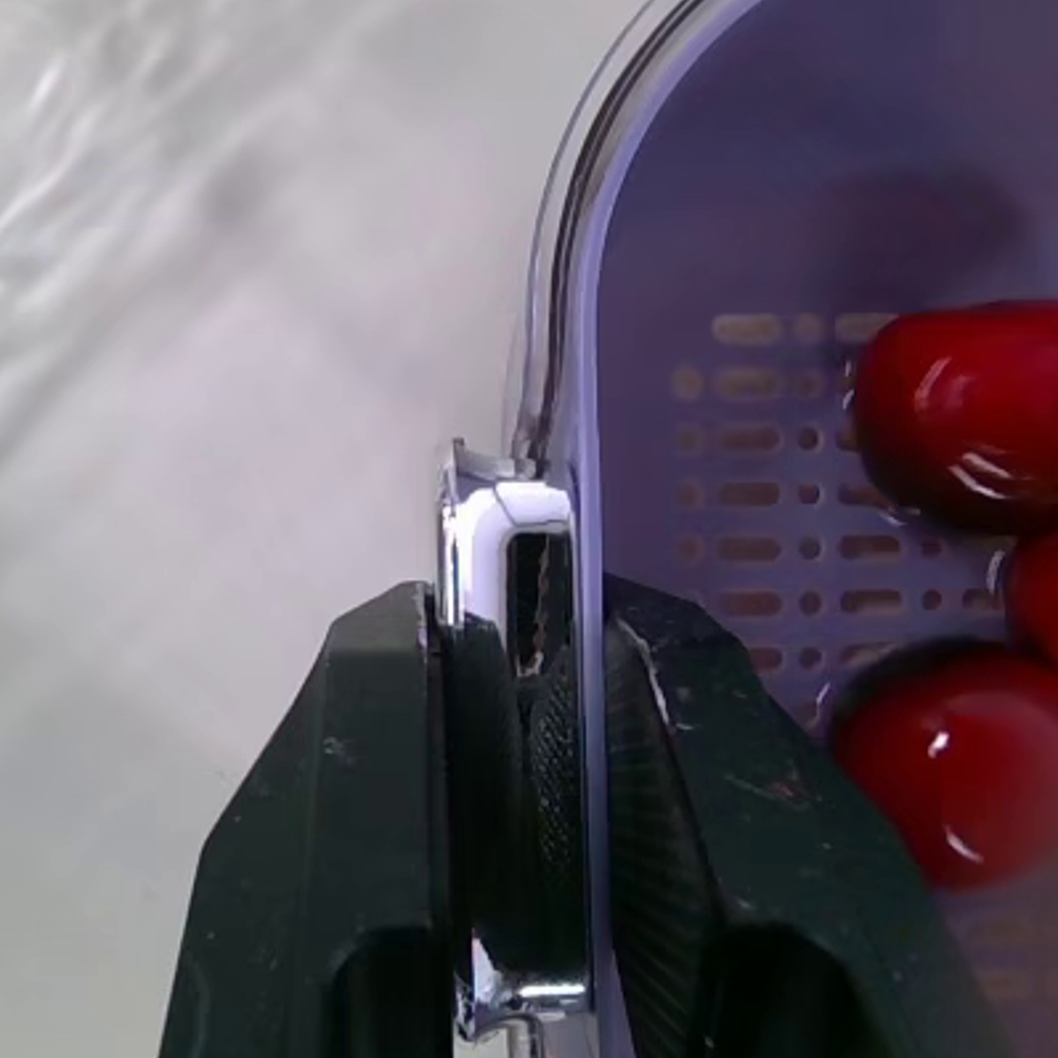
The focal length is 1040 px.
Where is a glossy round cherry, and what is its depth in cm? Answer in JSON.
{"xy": [990, 407], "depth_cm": 12.7}
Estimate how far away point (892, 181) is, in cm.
12.4
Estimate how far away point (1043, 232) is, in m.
0.134
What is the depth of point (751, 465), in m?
0.147
